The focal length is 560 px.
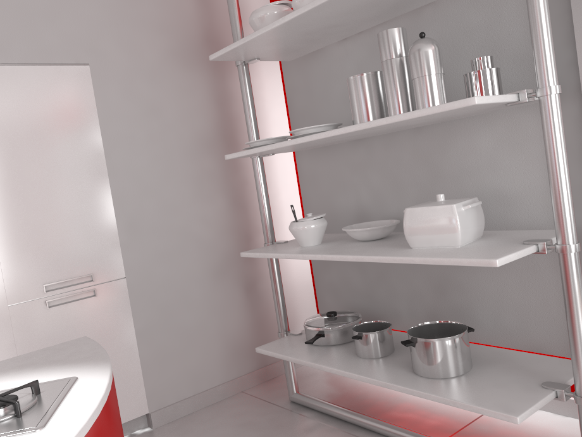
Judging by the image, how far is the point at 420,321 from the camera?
281 centimetres

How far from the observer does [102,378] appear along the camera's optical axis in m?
1.31

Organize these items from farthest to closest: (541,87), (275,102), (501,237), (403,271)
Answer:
(275,102), (403,271), (501,237), (541,87)

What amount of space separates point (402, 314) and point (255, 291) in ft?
3.51

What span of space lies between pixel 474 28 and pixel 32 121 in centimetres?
214

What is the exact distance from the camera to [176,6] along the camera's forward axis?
3323 millimetres

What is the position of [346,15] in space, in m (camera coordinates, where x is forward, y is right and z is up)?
(2.39, 0.24, 0.87)

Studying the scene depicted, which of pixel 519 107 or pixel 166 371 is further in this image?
pixel 166 371

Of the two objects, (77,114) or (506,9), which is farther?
(77,114)

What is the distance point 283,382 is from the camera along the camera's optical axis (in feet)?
11.7

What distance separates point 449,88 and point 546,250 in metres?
0.90

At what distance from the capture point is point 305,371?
12.1 feet

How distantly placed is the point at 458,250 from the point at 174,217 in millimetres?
1798

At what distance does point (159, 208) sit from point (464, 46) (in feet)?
6.05

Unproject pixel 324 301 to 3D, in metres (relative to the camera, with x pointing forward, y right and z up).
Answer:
(3.37, 0.20, -0.50)

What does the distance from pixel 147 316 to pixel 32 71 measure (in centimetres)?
143

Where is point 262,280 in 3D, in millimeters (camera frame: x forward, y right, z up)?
(3647, -183, -404)

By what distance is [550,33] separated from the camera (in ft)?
5.80

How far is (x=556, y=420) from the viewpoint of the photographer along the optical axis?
8.43 ft

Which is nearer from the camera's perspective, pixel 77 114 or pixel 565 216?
pixel 565 216

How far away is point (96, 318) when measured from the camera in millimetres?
2976

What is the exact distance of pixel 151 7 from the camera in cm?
323

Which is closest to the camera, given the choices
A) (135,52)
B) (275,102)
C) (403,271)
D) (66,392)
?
(66,392)
